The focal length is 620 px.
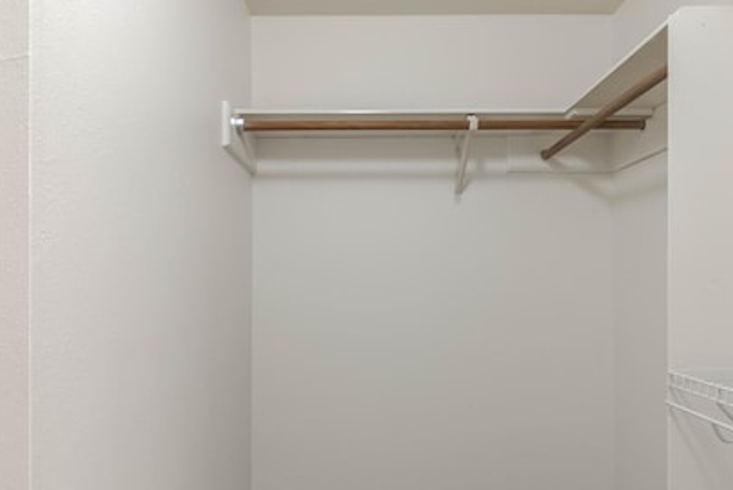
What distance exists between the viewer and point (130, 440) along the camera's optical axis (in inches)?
44.8

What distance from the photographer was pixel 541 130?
253 centimetres

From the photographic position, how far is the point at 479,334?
8.65 feet

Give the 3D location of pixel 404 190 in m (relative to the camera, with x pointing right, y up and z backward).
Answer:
(0.15, 0.22, -2.65)

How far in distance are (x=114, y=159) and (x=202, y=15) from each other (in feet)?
2.87

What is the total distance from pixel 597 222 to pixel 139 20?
2038mm

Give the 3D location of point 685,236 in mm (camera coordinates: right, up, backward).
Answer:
(741, 14, -1529)

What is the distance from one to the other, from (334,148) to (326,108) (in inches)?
6.7

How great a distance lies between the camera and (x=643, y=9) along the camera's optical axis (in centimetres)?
248

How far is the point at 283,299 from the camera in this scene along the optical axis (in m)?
2.61

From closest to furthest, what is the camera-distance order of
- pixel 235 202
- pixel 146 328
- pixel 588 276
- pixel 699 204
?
pixel 146 328 < pixel 699 204 < pixel 235 202 < pixel 588 276

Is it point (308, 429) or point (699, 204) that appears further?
point (308, 429)

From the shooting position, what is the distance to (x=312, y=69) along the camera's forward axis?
2.69 metres

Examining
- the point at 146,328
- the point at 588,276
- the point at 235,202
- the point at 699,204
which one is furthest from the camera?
the point at 588,276

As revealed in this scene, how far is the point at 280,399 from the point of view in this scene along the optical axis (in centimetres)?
258

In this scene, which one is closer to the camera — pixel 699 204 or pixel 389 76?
pixel 699 204

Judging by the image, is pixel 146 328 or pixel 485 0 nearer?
pixel 146 328

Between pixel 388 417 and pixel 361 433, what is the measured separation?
0.13 metres

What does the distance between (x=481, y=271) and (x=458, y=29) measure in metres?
1.01

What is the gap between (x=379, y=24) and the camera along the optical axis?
2718mm

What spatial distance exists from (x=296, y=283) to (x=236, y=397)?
579 mm

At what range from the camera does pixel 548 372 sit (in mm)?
2638

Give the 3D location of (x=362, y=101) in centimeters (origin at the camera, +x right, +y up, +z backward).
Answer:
(-2, 60, -269)
